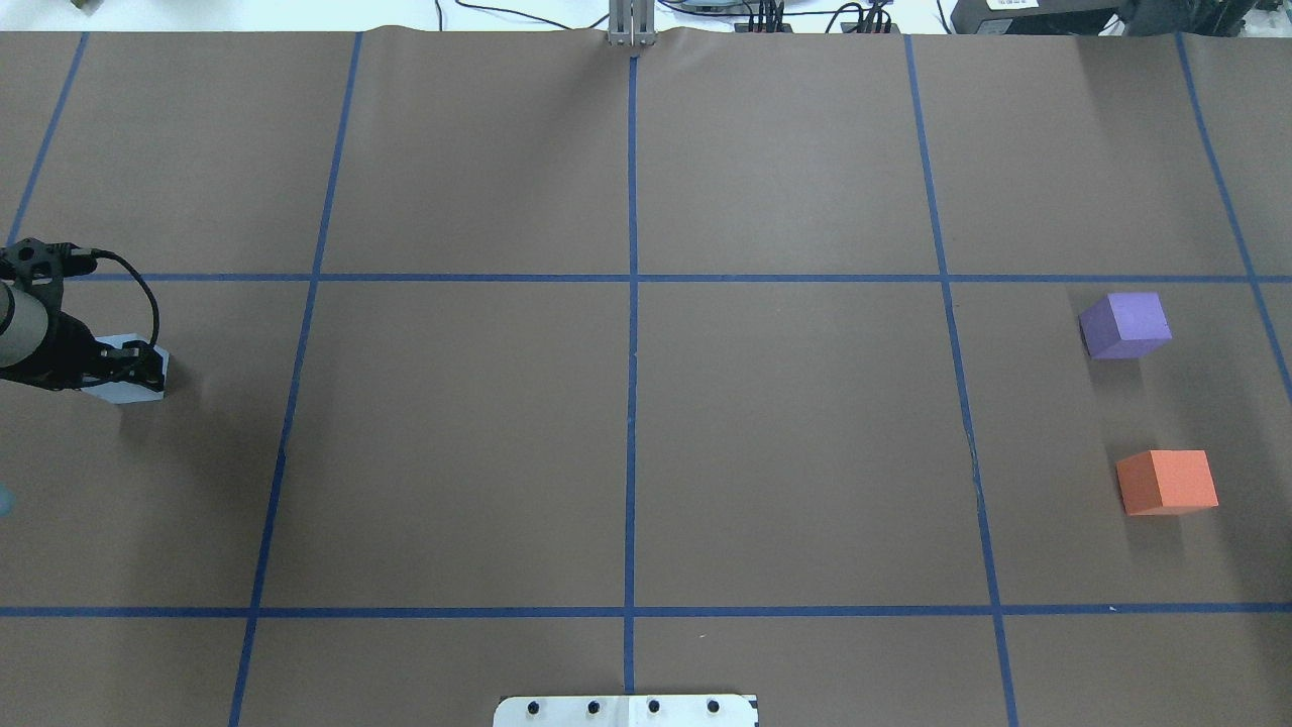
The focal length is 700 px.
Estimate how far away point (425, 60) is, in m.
1.024
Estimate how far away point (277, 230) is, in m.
0.922
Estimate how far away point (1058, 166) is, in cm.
97.1
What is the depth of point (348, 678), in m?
0.734
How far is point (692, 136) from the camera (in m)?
0.982
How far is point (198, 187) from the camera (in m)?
0.936
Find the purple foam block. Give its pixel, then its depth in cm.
(1117, 326), 82.7 cm
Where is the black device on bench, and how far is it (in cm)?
(1089, 17), 113.3 cm
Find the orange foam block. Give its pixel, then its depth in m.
(1154, 482), 0.760 m
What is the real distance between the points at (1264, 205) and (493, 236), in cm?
103.8
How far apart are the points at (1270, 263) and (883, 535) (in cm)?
65.8
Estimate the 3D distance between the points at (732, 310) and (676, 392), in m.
0.131
